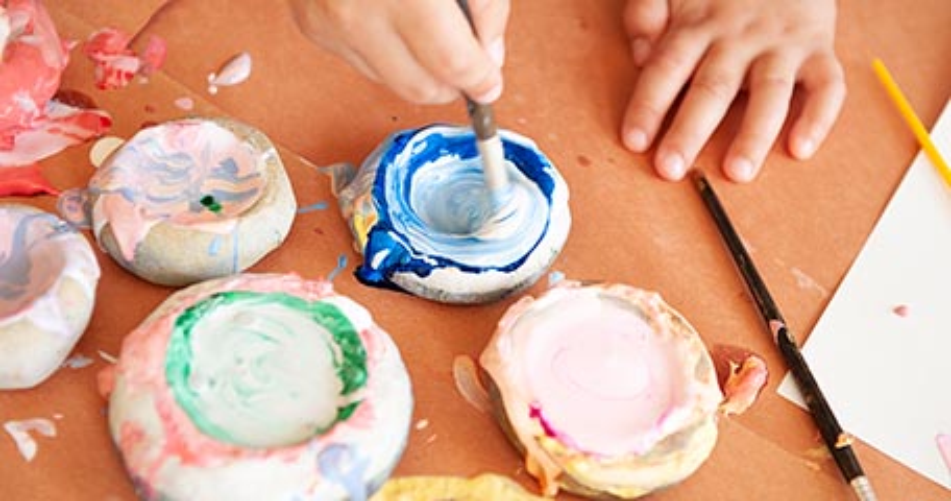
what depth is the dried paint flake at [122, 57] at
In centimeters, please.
The camera is separated from the dried paint flake at [122, 57] by 70.2 centimeters.
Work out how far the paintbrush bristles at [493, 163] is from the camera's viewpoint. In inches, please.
Measured from the camera, the paintbrush bristles at [493, 163] is 25.6 inches away.
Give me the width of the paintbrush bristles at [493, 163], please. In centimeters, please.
For the paintbrush bristles at [493, 163], the width is 0.8 centimeters.
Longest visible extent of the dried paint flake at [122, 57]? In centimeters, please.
Lengthwise, the dried paint flake at [122, 57] comes in at around 3.2 centimeters.
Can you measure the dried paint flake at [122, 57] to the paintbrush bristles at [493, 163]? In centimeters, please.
A string stretched from the dried paint flake at [122, 57] to the paintbrush bristles at [493, 163] would measure 16.2 centimeters.
